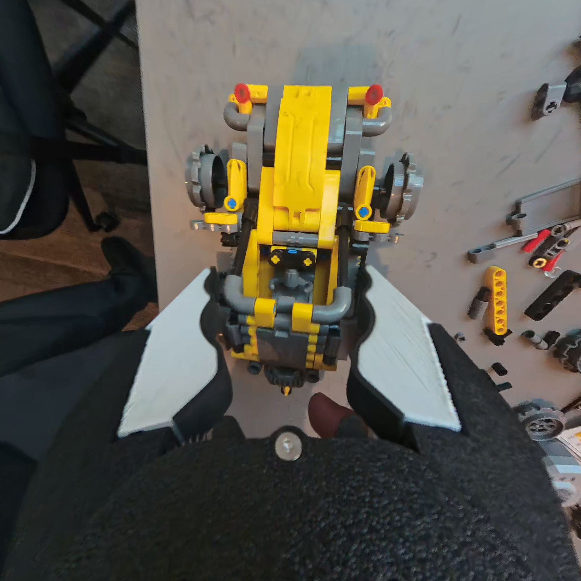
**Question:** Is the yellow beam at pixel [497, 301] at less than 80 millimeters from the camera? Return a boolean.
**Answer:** false

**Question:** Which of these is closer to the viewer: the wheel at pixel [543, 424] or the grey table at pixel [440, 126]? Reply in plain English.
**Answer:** Of the two, the wheel at pixel [543, 424] and the grey table at pixel [440, 126], the one nearest the camera is the grey table.

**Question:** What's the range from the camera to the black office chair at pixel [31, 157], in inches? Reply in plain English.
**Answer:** The z-distance from the camera to the black office chair at pixel [31, 157] is 14.9 inches.

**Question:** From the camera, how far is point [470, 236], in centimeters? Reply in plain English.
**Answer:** The distance from the camera to point [470, 236] is 16.6 centimeters.

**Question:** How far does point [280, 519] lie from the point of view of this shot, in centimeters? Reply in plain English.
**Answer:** The distance between the lens and point [280, 519] is 4.2 centimeters.

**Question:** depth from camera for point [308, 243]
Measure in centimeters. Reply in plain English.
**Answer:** The estimated depth of point [308, 243] from the camera is 12.6 centimeters.

